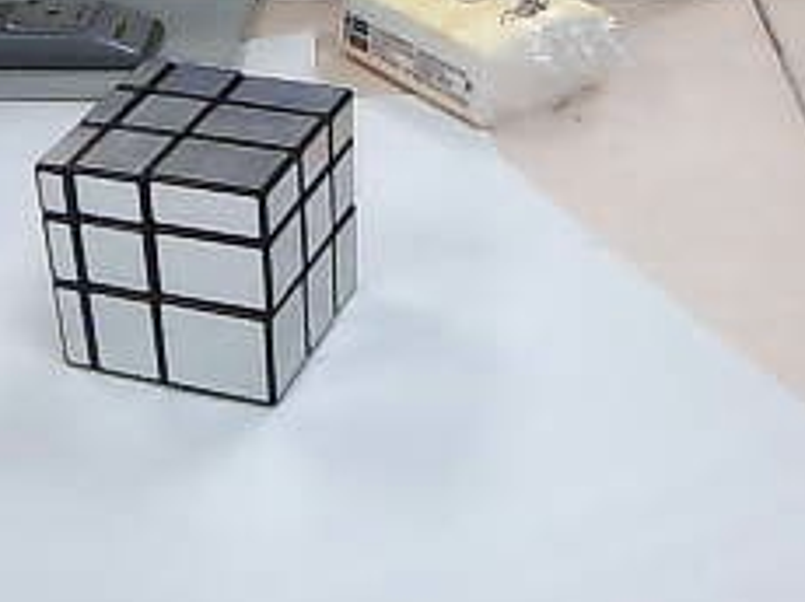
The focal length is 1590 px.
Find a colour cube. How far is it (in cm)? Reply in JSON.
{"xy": [201, 236], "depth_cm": 35.7}
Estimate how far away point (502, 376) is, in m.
0.38
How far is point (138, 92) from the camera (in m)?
0.39
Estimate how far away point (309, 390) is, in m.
0.38
